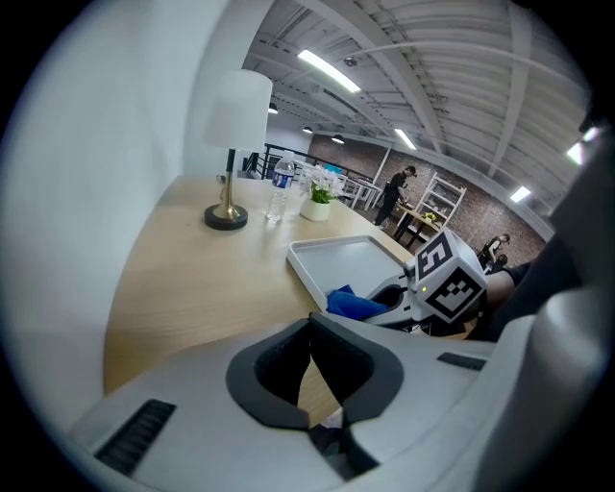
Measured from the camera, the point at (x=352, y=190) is 431 cm away.
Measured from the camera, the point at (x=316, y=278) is 31 cm away.
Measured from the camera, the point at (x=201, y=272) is 24 cm away.
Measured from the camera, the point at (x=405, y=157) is 409 cm away.
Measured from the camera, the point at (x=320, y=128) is 577 cm away.
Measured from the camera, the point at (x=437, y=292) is 12 cm away.
